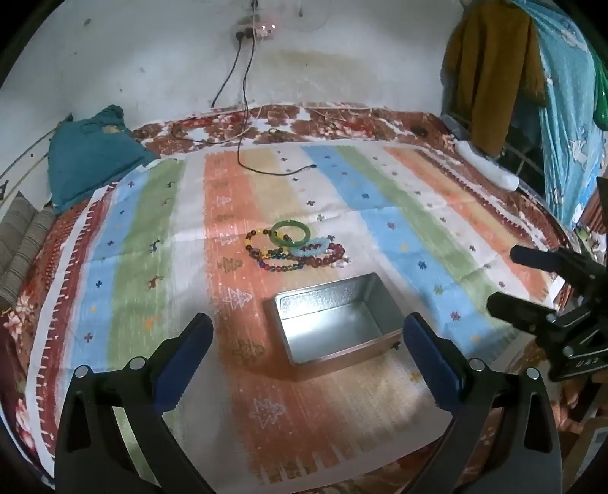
point [444, 421] vs point [273, 286], which is further away
I think point [273, 286].
distance from camera to point [382, 101]?
It's about 104.0 cm away.
Distance of point [350, 213] relative to point [142, 199]?
approx 51.4 cm
How far is point [228, 316] from me, looking through this camera?
That's 29.8 cm.
What's the z-distance of point [142, 199] from the camera?
About 47.4 cm.
